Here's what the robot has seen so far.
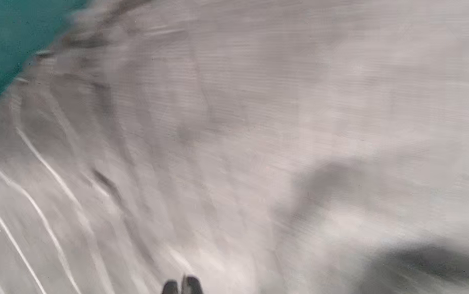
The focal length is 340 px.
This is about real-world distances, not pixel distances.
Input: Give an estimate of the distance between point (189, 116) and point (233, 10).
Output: 4.1 centimeters.
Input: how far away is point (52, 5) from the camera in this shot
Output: 9.5 centimeters.
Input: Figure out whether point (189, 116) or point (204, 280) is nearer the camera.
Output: Point (189, 116).
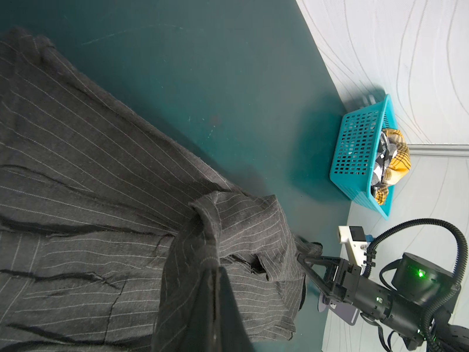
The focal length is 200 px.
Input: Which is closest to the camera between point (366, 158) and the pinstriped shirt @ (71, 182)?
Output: The pinstriped shirt @ (71, 182).
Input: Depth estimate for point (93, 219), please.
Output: 17.6 centimeters.
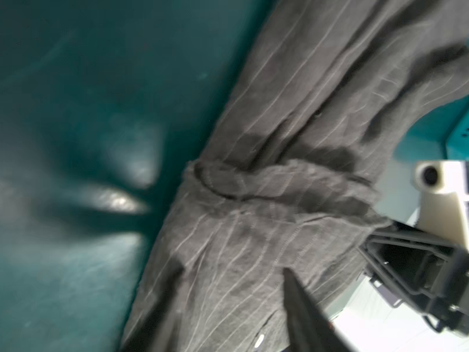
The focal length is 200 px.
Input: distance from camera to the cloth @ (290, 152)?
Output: 10.3 centimeters.
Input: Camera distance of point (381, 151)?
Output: 13.2 centimeters.
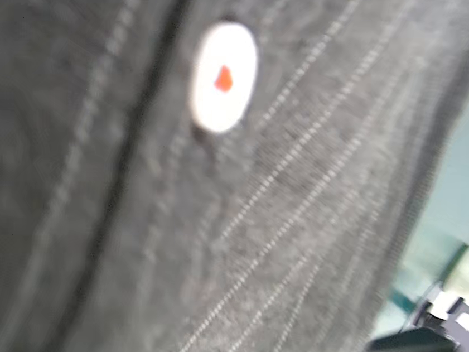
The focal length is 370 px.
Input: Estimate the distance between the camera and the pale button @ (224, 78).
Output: 6.9 centimeters.
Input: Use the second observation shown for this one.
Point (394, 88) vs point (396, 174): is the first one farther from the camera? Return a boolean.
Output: False
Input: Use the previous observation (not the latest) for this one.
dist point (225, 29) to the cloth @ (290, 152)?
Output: 6.0 centimeters.
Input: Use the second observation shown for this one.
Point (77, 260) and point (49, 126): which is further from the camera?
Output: Point (77, 260).
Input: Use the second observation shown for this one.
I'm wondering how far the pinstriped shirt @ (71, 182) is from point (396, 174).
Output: 82.4 centimeters.
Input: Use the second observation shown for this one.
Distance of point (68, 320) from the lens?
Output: 17.1 centimeters.
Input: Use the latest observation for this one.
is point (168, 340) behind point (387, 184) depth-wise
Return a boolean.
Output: False
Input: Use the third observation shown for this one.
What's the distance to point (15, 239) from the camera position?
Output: 6.8 centimeters.
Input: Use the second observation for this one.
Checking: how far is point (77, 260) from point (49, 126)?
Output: 11.5 centimeters.
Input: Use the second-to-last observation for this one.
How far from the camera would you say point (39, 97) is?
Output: 5.5 centimeters.
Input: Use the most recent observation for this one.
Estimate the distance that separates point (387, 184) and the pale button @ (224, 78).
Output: 8.8 centimeters.
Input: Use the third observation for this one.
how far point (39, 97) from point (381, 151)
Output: 17.2 centimeters.
